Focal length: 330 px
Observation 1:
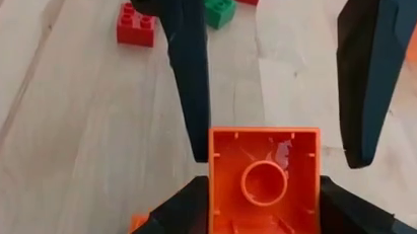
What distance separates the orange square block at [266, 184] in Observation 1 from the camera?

9.6 cm.

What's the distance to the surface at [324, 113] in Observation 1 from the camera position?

29.7 cm.

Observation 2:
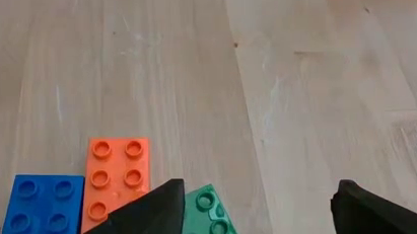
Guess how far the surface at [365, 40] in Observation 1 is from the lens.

10.5 cm.

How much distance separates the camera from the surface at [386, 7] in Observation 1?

10.0 cm.

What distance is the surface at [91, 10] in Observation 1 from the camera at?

32.0 cm.

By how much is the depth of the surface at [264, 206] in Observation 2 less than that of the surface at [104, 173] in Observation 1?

3.1 cm.

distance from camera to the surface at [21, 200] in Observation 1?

20.2 cm.

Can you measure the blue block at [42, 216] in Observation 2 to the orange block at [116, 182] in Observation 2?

3.6 cm.

